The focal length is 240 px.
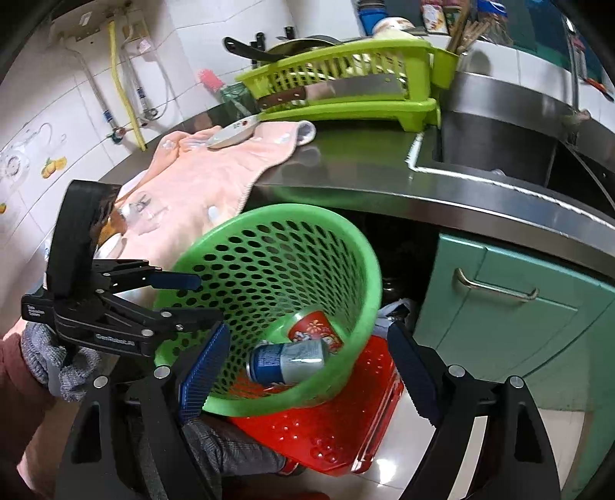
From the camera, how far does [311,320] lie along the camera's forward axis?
38.8 cm

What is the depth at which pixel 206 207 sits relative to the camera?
1.117ft

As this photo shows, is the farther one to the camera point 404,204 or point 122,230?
point 122,230

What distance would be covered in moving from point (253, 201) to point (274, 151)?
0.102 m

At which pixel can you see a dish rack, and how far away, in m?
(366,110), 0.351 m

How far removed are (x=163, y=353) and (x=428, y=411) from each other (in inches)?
9.71

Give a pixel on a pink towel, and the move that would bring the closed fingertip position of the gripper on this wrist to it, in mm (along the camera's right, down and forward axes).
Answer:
(200, 185), offset (-192, -174, 251)

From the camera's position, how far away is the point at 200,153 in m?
0.586

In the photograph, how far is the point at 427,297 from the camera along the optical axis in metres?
0.327

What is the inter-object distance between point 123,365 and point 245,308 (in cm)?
23.8

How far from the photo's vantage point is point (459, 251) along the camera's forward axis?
0.792 feet

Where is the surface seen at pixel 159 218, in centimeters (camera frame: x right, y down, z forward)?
(-25.2, -7.4, 34.5)

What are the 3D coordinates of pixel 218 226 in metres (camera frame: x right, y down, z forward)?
(-0.132, -0.052, 0.334)

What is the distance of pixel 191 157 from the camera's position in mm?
588

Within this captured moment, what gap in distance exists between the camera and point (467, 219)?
0.682 feet

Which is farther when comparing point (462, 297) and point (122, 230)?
point (122, 230)

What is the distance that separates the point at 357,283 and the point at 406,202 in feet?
0.351

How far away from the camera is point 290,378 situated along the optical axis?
0.951ft

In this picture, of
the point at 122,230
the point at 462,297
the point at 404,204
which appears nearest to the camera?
the point at 404,204
